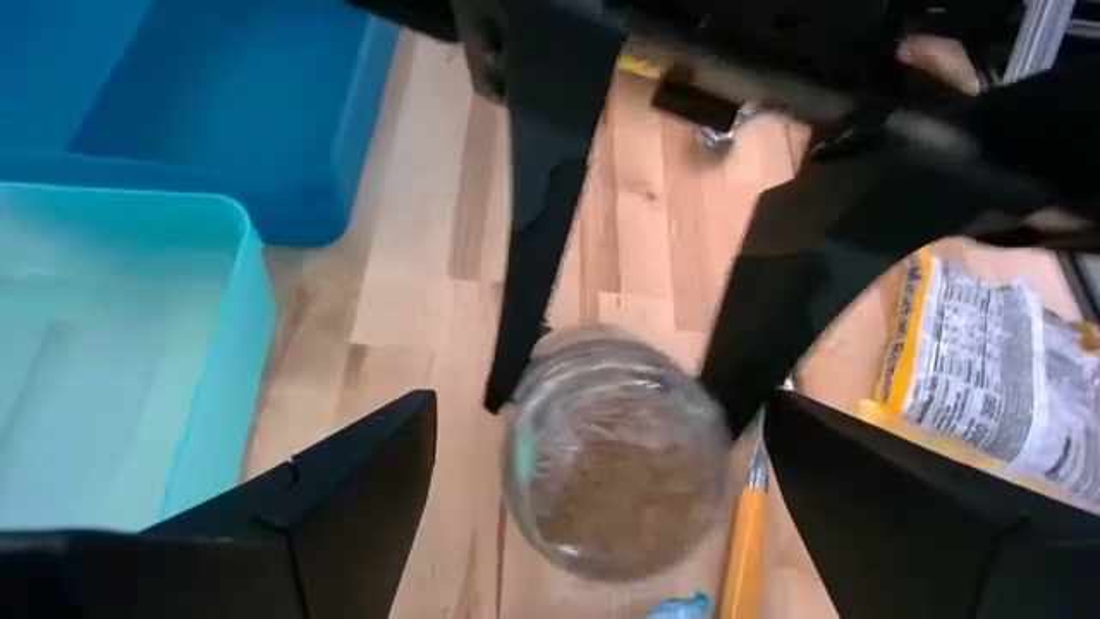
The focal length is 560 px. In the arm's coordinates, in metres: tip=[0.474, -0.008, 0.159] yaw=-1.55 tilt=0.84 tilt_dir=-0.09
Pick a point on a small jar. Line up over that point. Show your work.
Small jar: at (616, 441)
Spot straight below the gripper: (606, 411)
Error right in the image ≈ -0.003 m
Error up in the image ≈ -0.012 m
Image right, in the arm's axes = (cos(yaw), sin(yaw)) = (cos(-1.55), sin(-1.55)) = (0.021, -1.000)
Image up, in the arm's axes = (-sin(yaw), cos(yaw)) = (1.000, 0.021)
Move = error right * image right + error up * image up = -0.003 * (0.021, -1.000) + (-0.012) * (1.000, 0.021) = (-0.012, 0.003) m
Target = tip + move = (0.474, -0.008) + (-0.012, 0.003) = (0.462, -0.005) m
Distance to move = sqrt((-0.012)^2 + 0.003^2) = 0.012 m
Lined up already (within 0.02 m)? 0.012 < 0.02, so yes
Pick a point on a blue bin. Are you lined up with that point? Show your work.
Blue bin: at (177, 95)
Spot straight below the gripper: (606, 411)
Error right in the image ≈ -0.233 m
Error up in the image ≈ 0.252 m
Image right, in the arm's axes = (cos(yaw), sin(yaw)) = (cos(-1.55), sin(-1.55)) = (0.021, -1.000)
Image up, in the arm's axes = (-sin(yaw), cos(yaw)) = (1.000, 0.021)
Move = error right * image right + error up * image up = -0.233 * (0.021, -1.000) + 0.252 * (1.000, 0.021) = (0.247, 0.238) m
Target = tip + move = (0.474, -0.008) + (0.247, 0.238) = (0.721, 0.230) m
Distance to move = sqrt(0.247^2 + 0.238^2) = 0.343 m
Lined up (within 0.02 m)? 0.343 >= 0.02, so no
